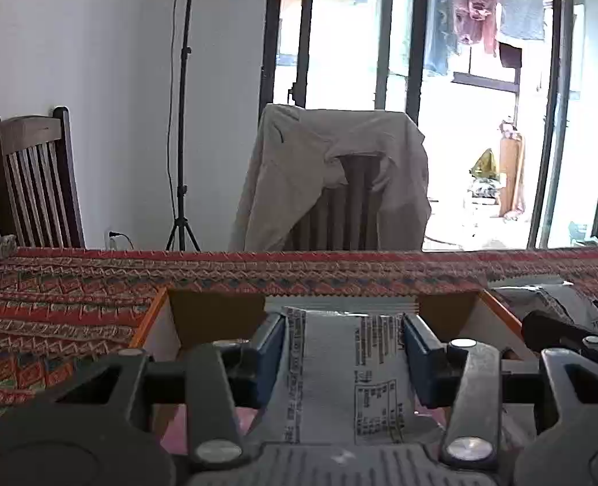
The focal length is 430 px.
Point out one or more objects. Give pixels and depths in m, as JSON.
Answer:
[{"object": "box", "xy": [159, 326], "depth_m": 0.367}]

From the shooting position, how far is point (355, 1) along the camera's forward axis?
1926mm

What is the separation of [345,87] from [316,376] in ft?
6.806

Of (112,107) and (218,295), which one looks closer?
(218,295)

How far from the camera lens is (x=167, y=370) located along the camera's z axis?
0.094 m

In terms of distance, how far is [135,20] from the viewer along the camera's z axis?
1.586m

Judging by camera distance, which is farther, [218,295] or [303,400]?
[218,295]

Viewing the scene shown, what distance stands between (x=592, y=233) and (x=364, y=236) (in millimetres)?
2084

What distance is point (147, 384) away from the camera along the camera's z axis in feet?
0.300

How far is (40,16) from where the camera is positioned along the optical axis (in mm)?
820

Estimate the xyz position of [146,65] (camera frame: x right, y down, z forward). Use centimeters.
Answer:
(-68.4, -75.8, 168.3)

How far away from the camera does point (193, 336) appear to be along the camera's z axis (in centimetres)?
42.0

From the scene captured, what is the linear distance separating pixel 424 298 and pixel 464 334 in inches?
2.60

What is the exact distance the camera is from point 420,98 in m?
2.008

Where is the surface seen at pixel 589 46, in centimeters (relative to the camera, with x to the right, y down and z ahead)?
(191.3, -130.6, 217.1)

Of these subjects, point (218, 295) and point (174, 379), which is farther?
point (218, 295)

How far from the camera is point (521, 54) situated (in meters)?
3.152

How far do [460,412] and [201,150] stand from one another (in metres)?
1.878
